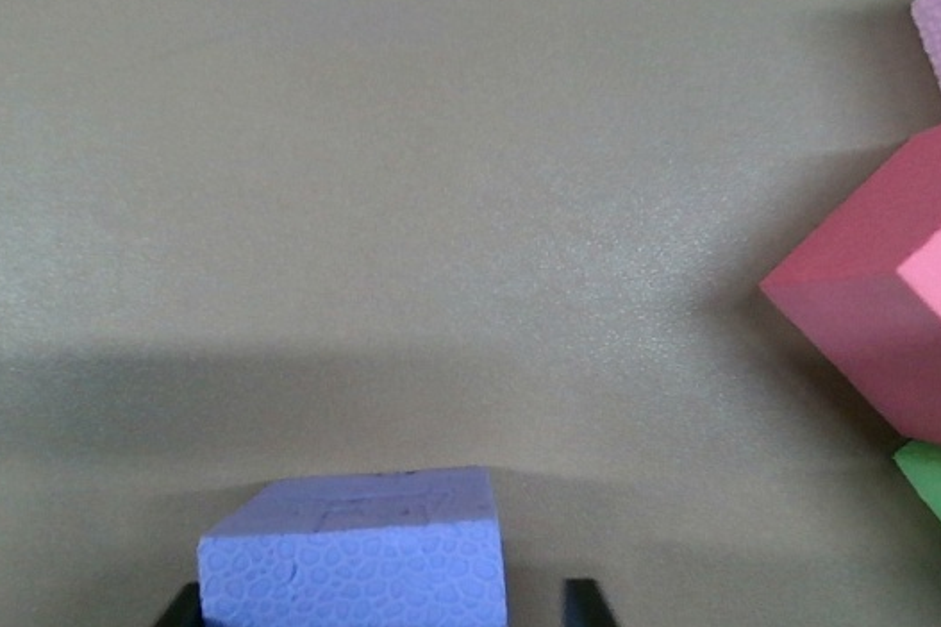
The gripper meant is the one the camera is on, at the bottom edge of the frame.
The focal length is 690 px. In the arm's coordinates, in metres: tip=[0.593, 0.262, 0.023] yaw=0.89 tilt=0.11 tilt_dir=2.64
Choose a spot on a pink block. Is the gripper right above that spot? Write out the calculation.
Pink block: pixel (891, 286)
Where the gripper would land: (392, 599)
Offset right in the picture: about 0.106 m
Offset up in the picture: about 0.071 m
Picture right, in the arm's axes = (cos(yaw), sin(yaw)) = (cos(0.89), sin(0.89)) = (0.629, 0.777)
Picture up, in the arm's axes = (-sin(yaw), cos(yaw)) = (-0.777, 0.629)
Move = offset right * picture right + offset up * picture up = 0.106 * (0.629, 0.777) + 0.071 * (-0.777, 0.629) = (0.012, 0.127) m
Target = tip + move = (0.593, 0.262) + (0.012, 0.127) = (0.605, 0.389) m
Length of the move = sqrt(0.012^2 + 0.127^2) = 0.128 m
Lined up (within 0.02 m)? 0.128 >= 0.02, so no
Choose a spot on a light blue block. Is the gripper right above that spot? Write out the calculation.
Light blue block: pixel (352, 590)
Where the gripper would land: (392, 599)
Offset right in the picture: about -0.005 m
Offset up in the picture: about 0.014 m
Picture right, in the arm's axes = (cos(yaw), sin(yaw)) = (cos(0.89), sin(0.89)) = (0.629, 0.777)
Picture up, in the arm's axes = (-sin(yaw), cos(yaw)) = (-0.777, 0.629)
Move = offset right * picture right + offset up * picture up = -0.005 * (0.629, 0.777) + 0.014 * (-0.777, 0.629) = (-0.014, 0.005) m
Target = tip + move = (0.593, 0.262) + (-0.014, 0.005) = (0.579, 0.267) m
Length of the move = sqrt((-0.014)^2 + 0.005^2) = 0.015 m
Lined up (within 0.02 m)? 0.015 < 0.02, so yes
